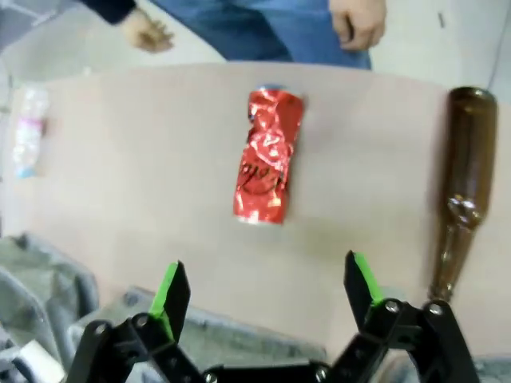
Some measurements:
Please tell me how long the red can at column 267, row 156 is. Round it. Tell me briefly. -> I'd say 0.10 m.
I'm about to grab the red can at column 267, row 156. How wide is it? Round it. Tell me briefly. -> Approximately 0.04 m.
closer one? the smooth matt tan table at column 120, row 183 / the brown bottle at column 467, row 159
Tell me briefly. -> The brown bottle is closer to the camera.
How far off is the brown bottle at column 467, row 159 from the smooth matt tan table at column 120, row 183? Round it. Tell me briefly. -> approx 0.36 m
